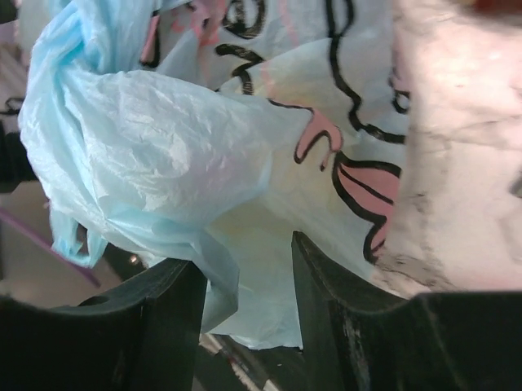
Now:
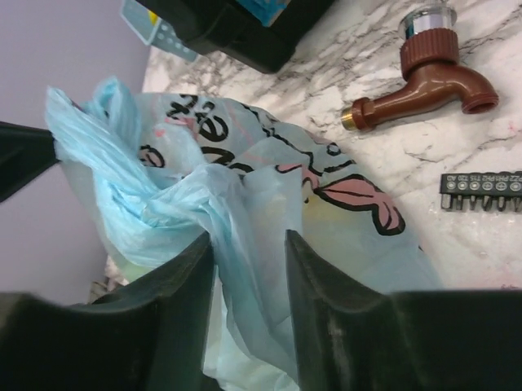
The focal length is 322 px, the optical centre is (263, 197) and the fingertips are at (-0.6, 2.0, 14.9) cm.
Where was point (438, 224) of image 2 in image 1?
[489, 203]
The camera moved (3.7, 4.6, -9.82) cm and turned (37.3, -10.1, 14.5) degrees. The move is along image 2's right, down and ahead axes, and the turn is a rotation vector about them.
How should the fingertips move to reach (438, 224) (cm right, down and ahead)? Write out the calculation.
In image 1: (489, 203)
Lens distortion: small
Corrected for the turn = (489, 203) rotated by (-37.3, 10.1, -14.5) degrees = (676, 372)
Shift in x = 676 - 438 = 238 px
Pixels from centre = 676 - 263 = 413 px
Depth = (focal length * move right - pixels from centre * move ahead) / shift = (322 * 3.7 - 413 * (-9.82)) / 238 = (1191.4 - (-4055.66)) / 238 = 5247.06 / 238 = 22.0 cm
Right of the camera ~ 12.1 cm
Down from the camera ~ 1.9 cm
From the fingertips = (right, down, depth) - fingertips = (12.1, 1.9, 22.0) - (-0.6, 2.0, 14.9) = (12.7, -0.1, 7.1) cm
Between the fingers? no
